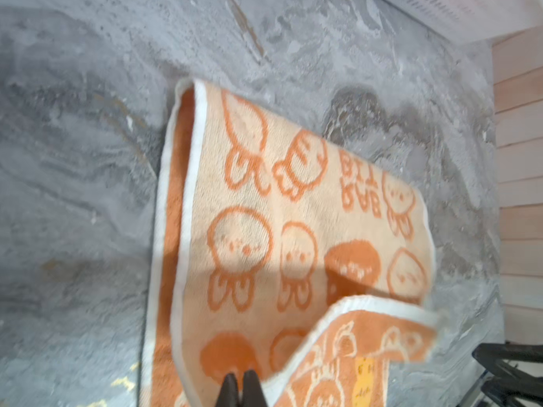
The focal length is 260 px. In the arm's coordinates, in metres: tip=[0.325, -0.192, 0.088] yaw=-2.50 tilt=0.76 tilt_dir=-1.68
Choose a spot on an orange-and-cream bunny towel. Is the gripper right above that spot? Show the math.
Orange-and-cream bunny towel: at (294, 255)
Spot straight below the gripper: (174, 337)
Error right in the image ≈ 0.085 m
Error up in the image ≈ 0.042 m
Image right, in the arm's axes = (cos(yaw), sin(yaw)) = (cos(-2.50), sin(-2.50)) = (-0.801, -0.598)
Image up, in the arm's axes = (-sin(yaw), cos(yaw)) = (0.598, -0.801)
Move = error right × image right + error up × image up = 0.085 × (-0.801, -0.598) + 0.042 × (0.598, -0.801) = (-0.043, -0.084) m
Target = tip + move = (0.325, -0.192) + (-0.043, -0.084) = (0.282, -0.276) m
Length of the move = √((-0.043)² + (-0.084)²) = 0.094 m
Lined up (within 0.02 m)? 0.094 ≥ 0.02, so no
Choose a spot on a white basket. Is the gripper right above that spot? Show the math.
White basket: at (467, 17)
Spot straight below the gripper: (174, 337)
Error right in the image ≈ 0.330 m
Error up in the image ≈ 0.303 m
Image right, in the arm's axes = (cos(yaw), sin(yaw)) = (cos(-2.50), sin(-2.50)) = (-0.801, -0.598)
Image up, in the arm's axes = (-sin(yaw), cos(yaw)) = (0.598, -0.801)
Move = error right × image right + error up × image up = 0.330 × (-0.801, -0.598) + 0.303 × (0.598, -0.801) = (-0.083, -0.440) m
Target = tip + move = (0.325, -0.192) + (-0.083, -0.440) = (0.242, -0.632) m
Length of the move = √((-0.083)² + (-0.440)²) = 0.448 m
Lined up (within 0.02 m)? 0.448 ≥ 0.02, so no
